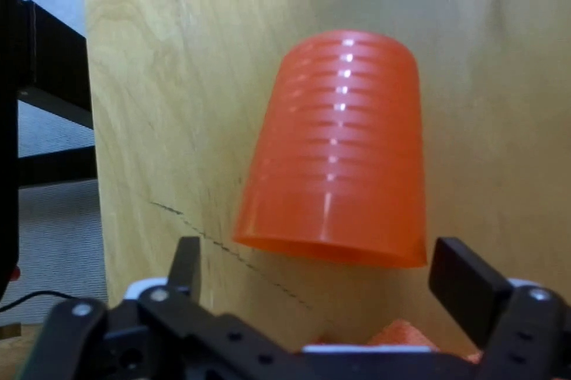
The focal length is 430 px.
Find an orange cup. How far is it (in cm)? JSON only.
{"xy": [333, 145], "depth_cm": 14.7}
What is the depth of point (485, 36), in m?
0.193
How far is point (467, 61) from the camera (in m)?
0.194
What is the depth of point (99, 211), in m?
1.176
